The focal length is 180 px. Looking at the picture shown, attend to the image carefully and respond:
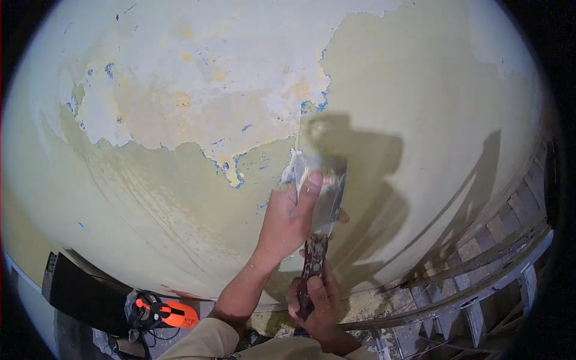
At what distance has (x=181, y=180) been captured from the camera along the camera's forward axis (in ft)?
0.720

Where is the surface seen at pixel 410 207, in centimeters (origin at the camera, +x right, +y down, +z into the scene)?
(29.1, 5.7, 32.6)

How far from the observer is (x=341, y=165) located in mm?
212

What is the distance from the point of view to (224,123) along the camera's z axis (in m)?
0.174

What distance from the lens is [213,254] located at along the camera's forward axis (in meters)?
0.375

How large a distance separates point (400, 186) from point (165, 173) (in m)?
0.368

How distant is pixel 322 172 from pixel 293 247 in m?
0.091

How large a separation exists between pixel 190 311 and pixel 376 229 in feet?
2.646

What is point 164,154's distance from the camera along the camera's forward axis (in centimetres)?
18.8

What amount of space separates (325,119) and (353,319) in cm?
149.2

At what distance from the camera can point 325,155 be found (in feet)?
0.681

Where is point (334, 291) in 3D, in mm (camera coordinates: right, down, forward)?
(73, 142, 200)

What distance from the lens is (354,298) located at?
1.128m

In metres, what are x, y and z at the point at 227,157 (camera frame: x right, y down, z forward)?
(-0.056, -0.028, 0.203)

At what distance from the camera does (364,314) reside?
40.66 inches

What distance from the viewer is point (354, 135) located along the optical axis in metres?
0.194

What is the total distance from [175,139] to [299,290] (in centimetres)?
23.2

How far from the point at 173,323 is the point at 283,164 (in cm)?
84.0
